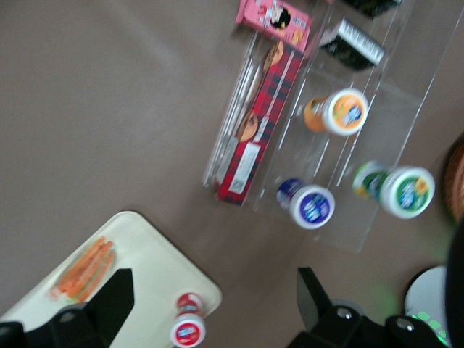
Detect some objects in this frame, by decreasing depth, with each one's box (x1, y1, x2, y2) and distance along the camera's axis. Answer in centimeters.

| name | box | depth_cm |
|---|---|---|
| clear plastic organizer | [204, 0, 463, 252] | 52.2 |
| red white bottle | [170, 293, 206, 348] | 46.7 |
| pink snack box | [236, 0, 312, 52] | 41.6 |
| red plaid cookie box | [215, 41, 303, 205] | 39.9 |
| purple bottle with white cap | [277, 178, 335, 229] | 36.2 |
| black box | [320, 19, 385, 70] | 36.1 |
| orange bottle with white cap | [304, 88, 369, 136] | 34.7 |

